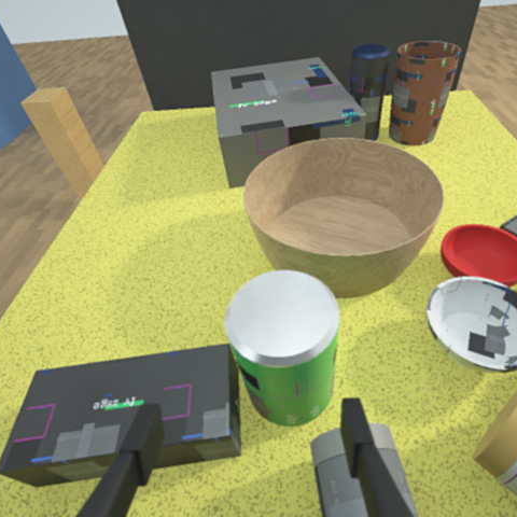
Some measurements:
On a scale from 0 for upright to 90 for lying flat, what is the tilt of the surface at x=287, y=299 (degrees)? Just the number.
90
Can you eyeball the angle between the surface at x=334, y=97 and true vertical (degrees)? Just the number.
90
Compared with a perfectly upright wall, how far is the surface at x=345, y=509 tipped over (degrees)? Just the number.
57
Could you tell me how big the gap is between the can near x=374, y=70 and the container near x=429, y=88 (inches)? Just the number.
0.5
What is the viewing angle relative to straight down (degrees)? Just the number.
44
